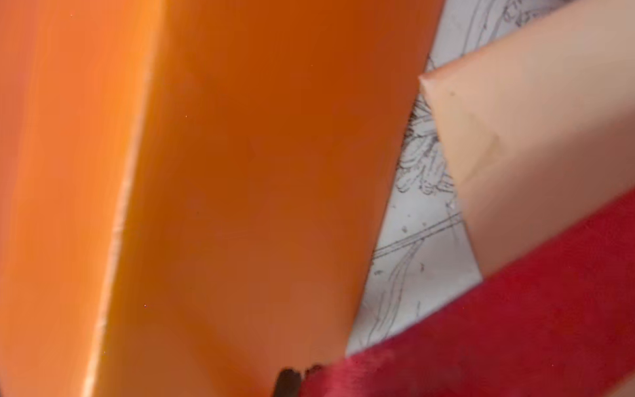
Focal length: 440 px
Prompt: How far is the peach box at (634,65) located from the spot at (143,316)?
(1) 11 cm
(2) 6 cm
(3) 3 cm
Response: 1

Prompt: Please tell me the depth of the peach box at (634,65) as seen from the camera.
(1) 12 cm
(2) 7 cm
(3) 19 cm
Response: 2

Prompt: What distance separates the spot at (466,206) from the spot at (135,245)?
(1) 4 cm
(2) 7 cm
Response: 2

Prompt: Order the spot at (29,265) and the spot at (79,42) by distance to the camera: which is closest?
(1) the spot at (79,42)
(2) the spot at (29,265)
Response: 1

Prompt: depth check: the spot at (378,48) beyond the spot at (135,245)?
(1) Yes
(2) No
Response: 1

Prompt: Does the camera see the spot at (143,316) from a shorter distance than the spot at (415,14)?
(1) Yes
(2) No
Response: 1

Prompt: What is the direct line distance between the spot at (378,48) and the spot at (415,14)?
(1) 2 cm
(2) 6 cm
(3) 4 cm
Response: 1

